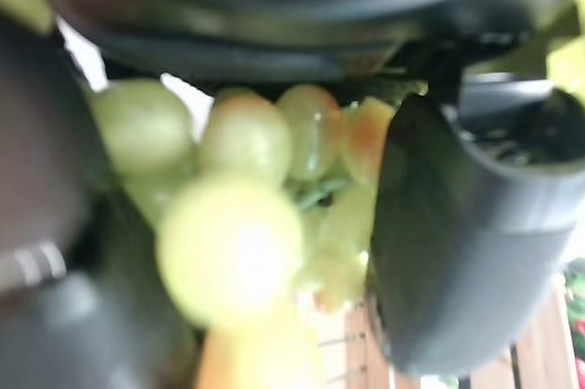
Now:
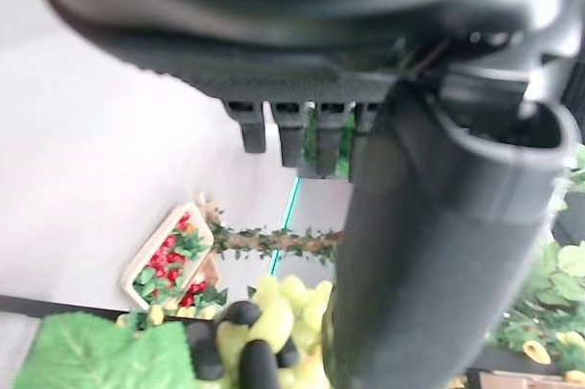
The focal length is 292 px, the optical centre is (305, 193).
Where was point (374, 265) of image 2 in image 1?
on the gripper
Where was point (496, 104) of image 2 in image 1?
on the gripper
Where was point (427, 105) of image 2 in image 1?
on the gripper
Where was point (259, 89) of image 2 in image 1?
on the gripper
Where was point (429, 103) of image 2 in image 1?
on the gripper
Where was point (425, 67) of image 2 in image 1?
on the gripper
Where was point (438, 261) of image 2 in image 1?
on the gripper
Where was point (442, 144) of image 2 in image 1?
on the gripper
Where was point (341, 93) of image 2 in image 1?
on the gripper
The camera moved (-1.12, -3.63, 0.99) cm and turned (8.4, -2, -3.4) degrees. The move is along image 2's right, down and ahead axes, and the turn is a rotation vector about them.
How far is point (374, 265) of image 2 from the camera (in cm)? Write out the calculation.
Same point in image 1: it moves with the camera, so can't triangulate
Depth ≈ 6.4 cm
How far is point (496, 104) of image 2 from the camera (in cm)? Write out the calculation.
Same point in image 1: it moves with the camera, so can't triangulate
Depth ≈ 4.9 cm
